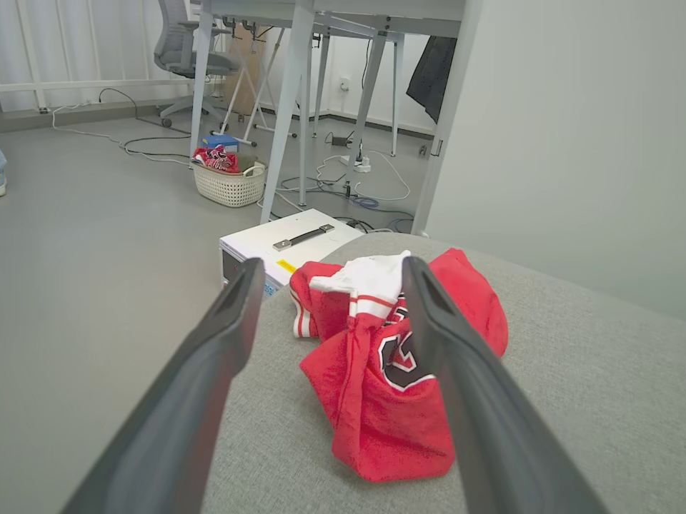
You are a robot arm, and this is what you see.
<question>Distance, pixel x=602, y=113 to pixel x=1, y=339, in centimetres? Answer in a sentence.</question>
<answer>Pixel x=602, y=113 and pixel x=1, y=339 are 129.1 centimetres apart.</answer>
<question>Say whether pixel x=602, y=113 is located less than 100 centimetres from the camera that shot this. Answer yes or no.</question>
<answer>Yes.</answer>
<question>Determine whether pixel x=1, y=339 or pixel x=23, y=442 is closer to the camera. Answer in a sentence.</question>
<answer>Checking pixel x=1, y=339 against pixel x=23, y=442, the one with less depth is pixel x=23, y=442.</answer>
